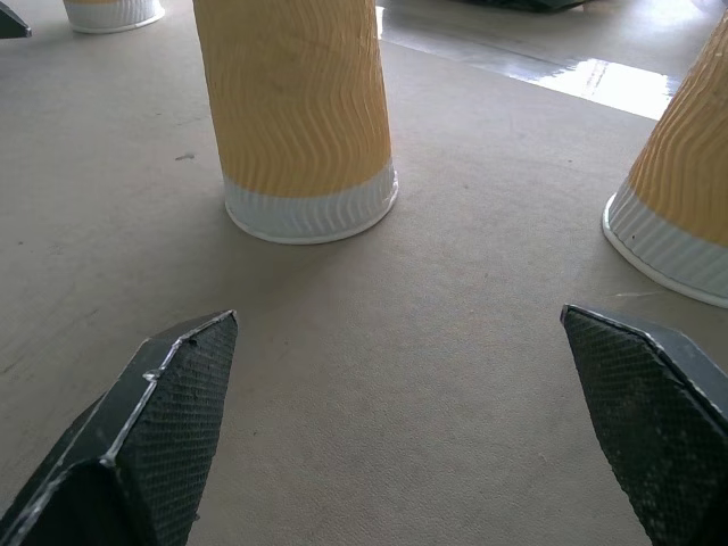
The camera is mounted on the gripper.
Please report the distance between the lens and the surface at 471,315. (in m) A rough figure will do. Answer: It's about 0.15 m away.
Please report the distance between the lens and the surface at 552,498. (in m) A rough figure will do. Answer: It's about 0.10 m away.
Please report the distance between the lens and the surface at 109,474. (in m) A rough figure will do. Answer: It's about 0.06 m away.
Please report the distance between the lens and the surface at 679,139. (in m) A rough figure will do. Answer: It's about 0.14 m away.
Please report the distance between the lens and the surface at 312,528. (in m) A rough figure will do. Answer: It's about 0.10 m away.
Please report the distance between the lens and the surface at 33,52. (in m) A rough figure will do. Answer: It's about 0.34 m away.
